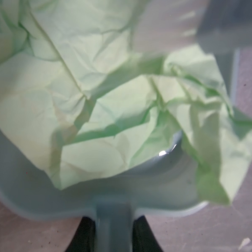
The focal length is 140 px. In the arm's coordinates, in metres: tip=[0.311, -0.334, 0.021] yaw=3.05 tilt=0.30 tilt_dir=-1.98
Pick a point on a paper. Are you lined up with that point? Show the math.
Paper: at (91, 98)
Spot straight below the gripper: (111, 197)
Gap right in the picture ≈ -0.011 m
Gap up in the picture ≈ 0.066 m
Picture right, in the arm's axes = (cos(yaw), sin(yaw)) = (cos(3.05), sin(3.05)) = (-0.996, 0.091)
Picture up, in the arm's axes = (-sin(yaw), cos(yaw)) = (-0.091, -0.996)
Move = gap right × picture right + gap up × picture up = -0.011 × (-0.996, 0.091) + 0.066 × (-0.091, -0.996) = (0.005, -0.067) m
New position = tip + move = (0.311, -0.334) + (0.005, -0.067) = (0.316, -0.401) m
Distance to move = √(0.005² + (-0.067)²) = 0.067 m
Lined up (within 0.02 m)? 0.067 ≥ 0.02, so no
